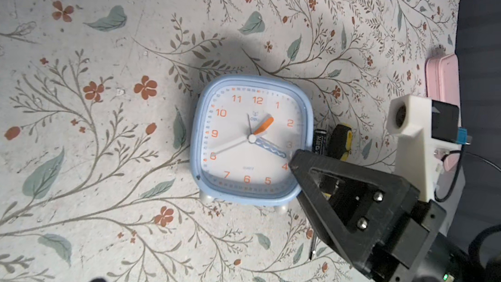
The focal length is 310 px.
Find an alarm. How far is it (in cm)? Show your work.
Location: (255, 121)
Edges: (191, 136), (310, 144)
Span in pixels = √((310 − 191)² + (144 − 136)²) = 119 px
Real span ≈ 8.8 cm
Depth = focal length × real span ÷ span in pixels = 310 × 8.8 ÷ 119 = 22.9 cm
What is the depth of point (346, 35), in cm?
39.3
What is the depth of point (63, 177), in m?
0.195
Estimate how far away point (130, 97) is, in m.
0.221
